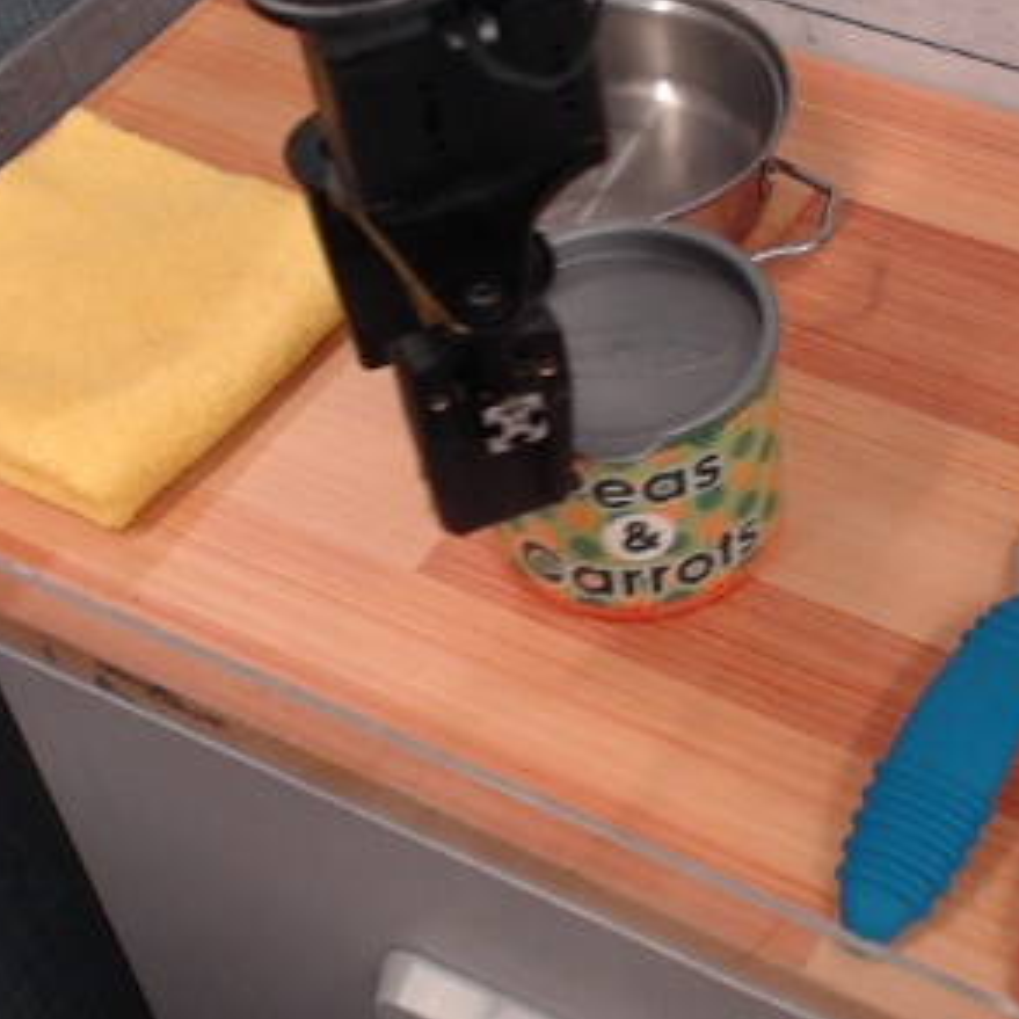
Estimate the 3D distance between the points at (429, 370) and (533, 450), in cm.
3.8
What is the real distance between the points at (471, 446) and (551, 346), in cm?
2.4
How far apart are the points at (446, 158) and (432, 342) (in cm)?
3.2
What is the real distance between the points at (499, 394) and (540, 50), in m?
0.059
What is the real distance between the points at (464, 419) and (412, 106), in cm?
5.5
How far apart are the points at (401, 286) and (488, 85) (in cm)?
8.2
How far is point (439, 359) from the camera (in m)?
0.361
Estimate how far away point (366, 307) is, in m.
0.433
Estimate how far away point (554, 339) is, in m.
0.366
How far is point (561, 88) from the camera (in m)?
0.369
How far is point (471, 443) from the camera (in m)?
0.373
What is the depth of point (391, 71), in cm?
35.3
